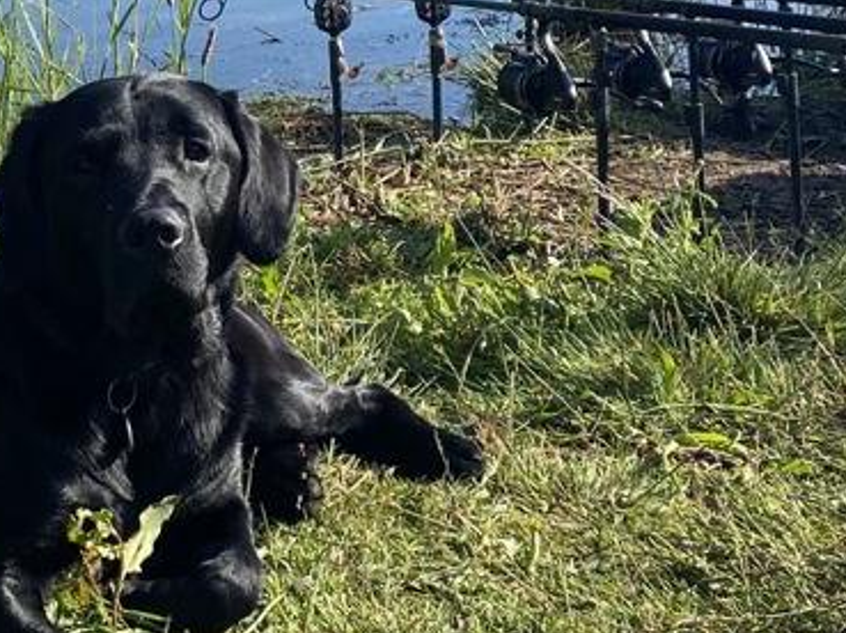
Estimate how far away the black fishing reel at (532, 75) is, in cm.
651.6
